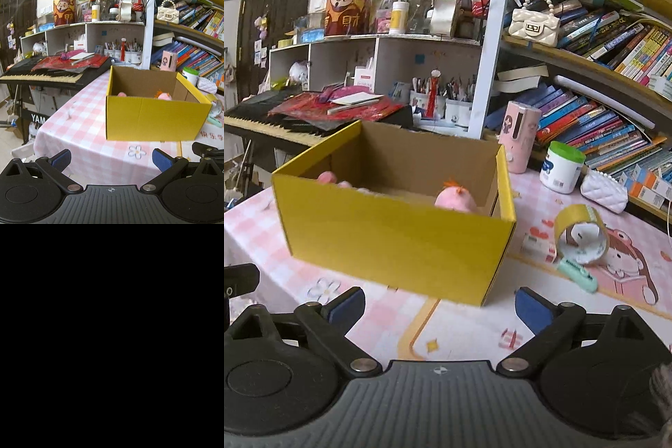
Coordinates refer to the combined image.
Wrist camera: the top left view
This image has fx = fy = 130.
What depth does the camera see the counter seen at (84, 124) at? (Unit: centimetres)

33.4 cm.

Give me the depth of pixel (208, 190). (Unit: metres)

0.044 m.

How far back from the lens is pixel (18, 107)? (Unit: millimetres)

1028 mm.

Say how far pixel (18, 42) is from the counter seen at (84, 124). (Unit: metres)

1.756 m.

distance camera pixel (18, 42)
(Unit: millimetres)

1192 mm.

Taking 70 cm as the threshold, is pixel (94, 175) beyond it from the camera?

No.

